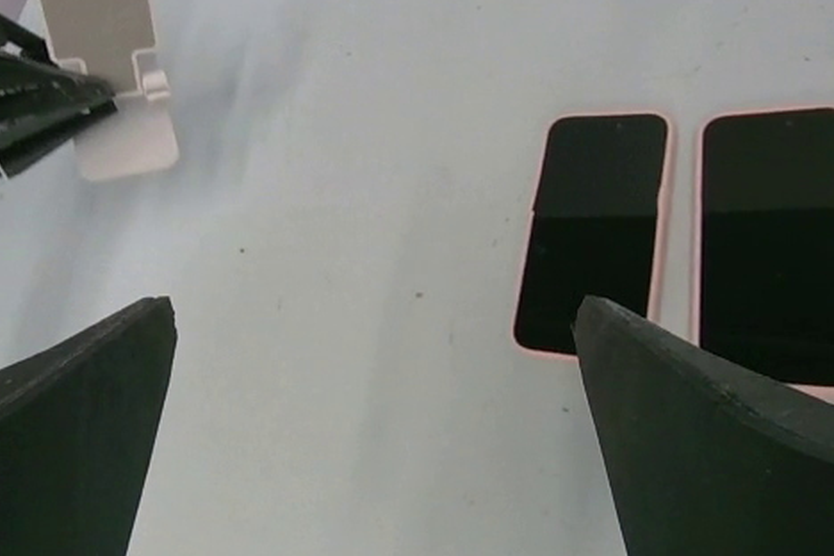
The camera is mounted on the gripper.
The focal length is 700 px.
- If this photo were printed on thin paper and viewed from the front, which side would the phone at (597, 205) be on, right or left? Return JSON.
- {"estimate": "right"}
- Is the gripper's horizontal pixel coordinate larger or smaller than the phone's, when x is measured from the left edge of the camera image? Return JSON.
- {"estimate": "smaller"}
